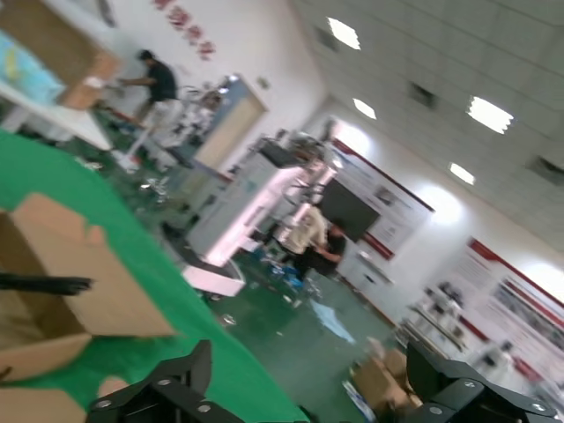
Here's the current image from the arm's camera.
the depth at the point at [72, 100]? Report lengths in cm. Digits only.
141
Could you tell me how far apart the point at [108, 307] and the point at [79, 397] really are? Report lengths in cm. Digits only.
16
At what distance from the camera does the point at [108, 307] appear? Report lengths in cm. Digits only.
54
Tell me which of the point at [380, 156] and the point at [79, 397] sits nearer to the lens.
point at [79, 397]
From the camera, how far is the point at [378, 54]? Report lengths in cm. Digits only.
528
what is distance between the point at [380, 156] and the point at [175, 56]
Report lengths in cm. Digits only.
420
